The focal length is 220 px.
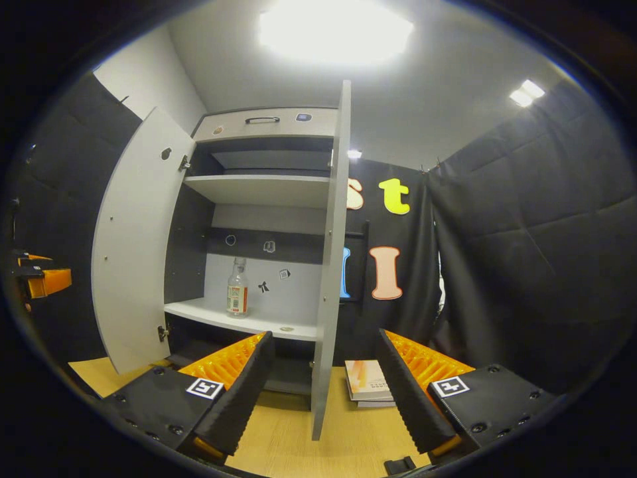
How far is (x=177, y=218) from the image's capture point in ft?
2.066

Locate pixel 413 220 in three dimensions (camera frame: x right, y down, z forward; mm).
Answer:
(591, -131, 1220)

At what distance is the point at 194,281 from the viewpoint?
0.734 metres

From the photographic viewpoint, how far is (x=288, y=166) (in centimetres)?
83.9

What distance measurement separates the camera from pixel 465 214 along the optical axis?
89.6 centimetres

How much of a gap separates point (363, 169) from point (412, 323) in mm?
1123

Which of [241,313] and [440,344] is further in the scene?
[440,344]

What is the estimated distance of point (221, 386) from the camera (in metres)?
0.065

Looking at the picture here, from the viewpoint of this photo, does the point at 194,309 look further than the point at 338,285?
Yes

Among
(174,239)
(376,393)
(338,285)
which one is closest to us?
(338,285)

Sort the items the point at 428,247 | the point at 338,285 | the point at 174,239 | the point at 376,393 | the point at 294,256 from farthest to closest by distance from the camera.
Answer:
the point at 428,247 → the point at 294,256 → the point at 174,239 → the point at 376,393 → the point at 338,285

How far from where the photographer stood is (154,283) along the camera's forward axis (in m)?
0.492

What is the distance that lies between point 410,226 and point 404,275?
1.129 feet

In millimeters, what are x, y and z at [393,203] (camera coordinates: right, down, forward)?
(462, -252, 1244)

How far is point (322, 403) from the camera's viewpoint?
240mm

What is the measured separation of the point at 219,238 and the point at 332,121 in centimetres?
68.3

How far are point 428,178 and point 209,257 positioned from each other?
1.450m

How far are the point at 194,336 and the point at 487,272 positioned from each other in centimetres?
126.7

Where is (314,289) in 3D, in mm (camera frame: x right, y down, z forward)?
(-15, 223, 800)

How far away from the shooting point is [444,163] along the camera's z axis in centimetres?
111.9

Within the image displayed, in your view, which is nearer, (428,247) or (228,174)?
(228,174)

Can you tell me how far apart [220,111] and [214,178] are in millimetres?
384

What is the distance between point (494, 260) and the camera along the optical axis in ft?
2.175
